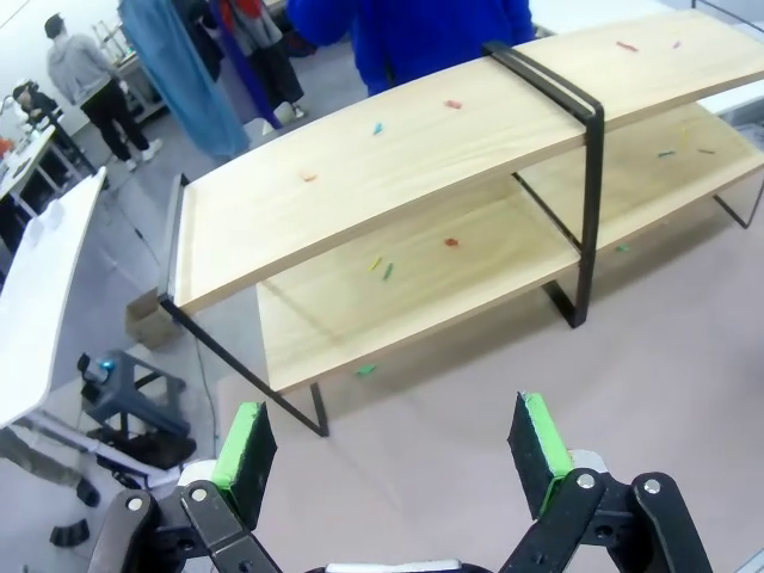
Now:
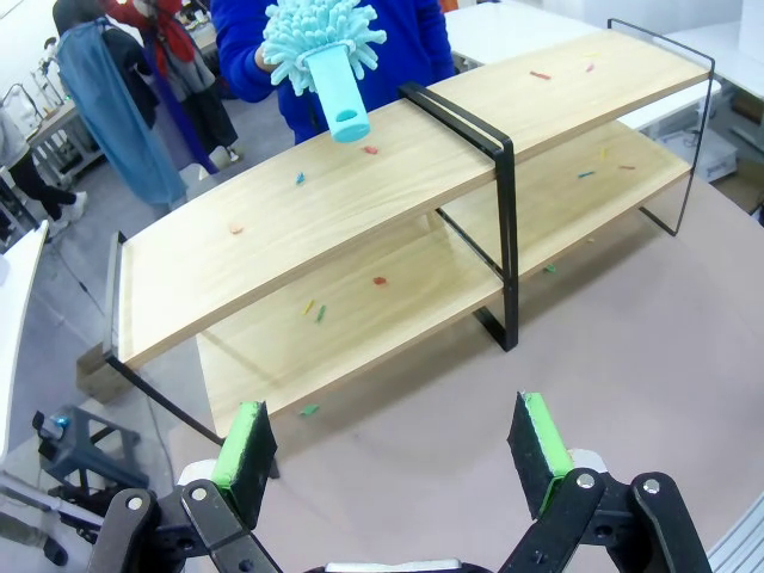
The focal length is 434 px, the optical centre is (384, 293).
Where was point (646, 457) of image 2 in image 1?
[699, 454]
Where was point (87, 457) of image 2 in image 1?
[130, 402]
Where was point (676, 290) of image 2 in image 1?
[743, 285]
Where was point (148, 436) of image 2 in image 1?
[194, 384]
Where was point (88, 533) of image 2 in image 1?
[124, 476]
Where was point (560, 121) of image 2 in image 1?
[650, 93]
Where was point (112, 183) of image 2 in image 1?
[174, 134]
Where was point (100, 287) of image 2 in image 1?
[157, 235]
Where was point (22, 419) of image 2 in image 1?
[67, 360]
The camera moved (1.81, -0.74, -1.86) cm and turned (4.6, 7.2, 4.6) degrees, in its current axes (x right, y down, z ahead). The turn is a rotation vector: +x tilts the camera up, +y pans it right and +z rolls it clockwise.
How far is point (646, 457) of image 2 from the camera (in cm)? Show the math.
Same point in image 1: (699, 454)
Lens distortion: too large to triangulate
Depth: about 48.5 cm
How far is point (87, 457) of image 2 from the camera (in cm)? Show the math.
Same point in image 1: (130, 402)
Lens distortion: too large to triangulate
Depth: about 132.5 cm
